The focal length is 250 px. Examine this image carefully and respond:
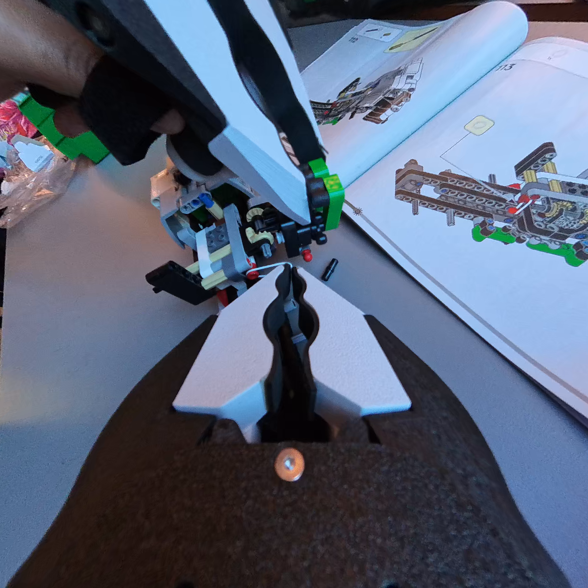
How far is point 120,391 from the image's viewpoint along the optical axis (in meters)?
0.201

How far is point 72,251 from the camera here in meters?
0.331

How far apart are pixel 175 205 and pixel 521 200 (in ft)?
0.656

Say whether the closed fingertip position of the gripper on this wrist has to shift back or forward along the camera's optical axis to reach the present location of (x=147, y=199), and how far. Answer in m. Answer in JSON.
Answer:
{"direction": "forward", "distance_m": 0.158}

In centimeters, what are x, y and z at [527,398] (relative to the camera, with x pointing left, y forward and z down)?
(-10.4, 10.9, 4.7)

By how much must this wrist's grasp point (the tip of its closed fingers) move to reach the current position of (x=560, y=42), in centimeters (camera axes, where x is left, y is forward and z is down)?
(-17.5, 0.9, -14.9)

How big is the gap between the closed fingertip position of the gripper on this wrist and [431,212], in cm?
9.4

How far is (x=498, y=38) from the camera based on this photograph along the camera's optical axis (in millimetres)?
171

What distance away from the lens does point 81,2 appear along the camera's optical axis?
61mm

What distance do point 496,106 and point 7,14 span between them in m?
0.242

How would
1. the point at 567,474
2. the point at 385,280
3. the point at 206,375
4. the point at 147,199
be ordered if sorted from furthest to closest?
the point at 147,199 → the point at 385,280 → the point at 567,474 → the point at 206,375

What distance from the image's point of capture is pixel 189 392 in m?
0.068

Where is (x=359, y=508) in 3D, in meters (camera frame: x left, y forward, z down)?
(-0.012, 0.044, 0.038)

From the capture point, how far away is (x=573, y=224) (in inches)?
4.97

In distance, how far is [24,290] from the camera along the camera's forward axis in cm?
34.0

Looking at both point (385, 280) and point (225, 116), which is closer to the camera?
point (225, 116)

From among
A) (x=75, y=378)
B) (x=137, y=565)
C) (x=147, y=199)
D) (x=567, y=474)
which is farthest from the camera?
(x=147, y=199)

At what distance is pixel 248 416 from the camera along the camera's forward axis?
2.73 inches

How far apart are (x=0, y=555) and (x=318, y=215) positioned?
33.2 centimetres

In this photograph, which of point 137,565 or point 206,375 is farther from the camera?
point 206,375

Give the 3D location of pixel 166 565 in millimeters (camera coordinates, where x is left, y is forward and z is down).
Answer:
(20, 38, 42)

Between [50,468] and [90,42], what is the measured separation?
280 millimetres

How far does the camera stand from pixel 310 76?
0.274 metres

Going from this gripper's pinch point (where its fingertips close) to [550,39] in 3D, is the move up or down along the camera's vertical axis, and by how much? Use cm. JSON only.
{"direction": "up", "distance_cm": 15.4}

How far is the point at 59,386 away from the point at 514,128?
41.4cm

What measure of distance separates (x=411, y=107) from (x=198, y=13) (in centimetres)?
15.7

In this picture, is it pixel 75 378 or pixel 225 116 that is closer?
pixel 225 116
